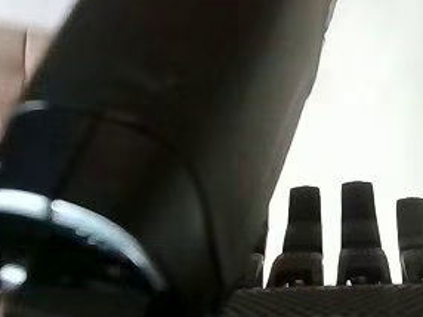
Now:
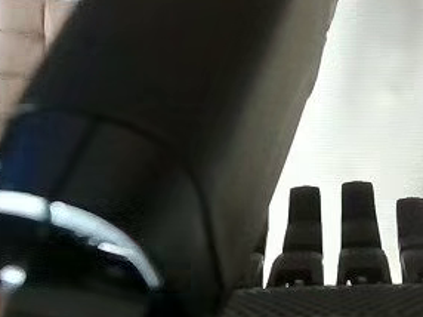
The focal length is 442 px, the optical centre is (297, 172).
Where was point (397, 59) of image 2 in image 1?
out of view
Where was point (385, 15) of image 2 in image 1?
out of view
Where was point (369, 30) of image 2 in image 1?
out of view
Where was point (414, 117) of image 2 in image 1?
out of view
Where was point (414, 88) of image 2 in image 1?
out of view
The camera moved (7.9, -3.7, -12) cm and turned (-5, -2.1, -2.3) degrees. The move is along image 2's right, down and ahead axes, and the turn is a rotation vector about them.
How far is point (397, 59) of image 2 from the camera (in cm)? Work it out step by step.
Match in image 1: out of view, so can't triangulate
Depth by eye ≈ 45.2 cm
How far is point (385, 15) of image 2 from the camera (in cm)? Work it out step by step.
Match in image 1: out of view, so can't triangulate
Depth by eye ≈ 45.7 cm
